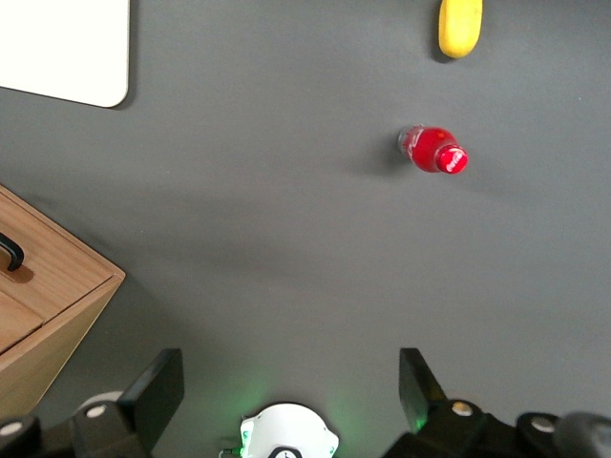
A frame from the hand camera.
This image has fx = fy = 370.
the red cap width, estimated ... 29mm
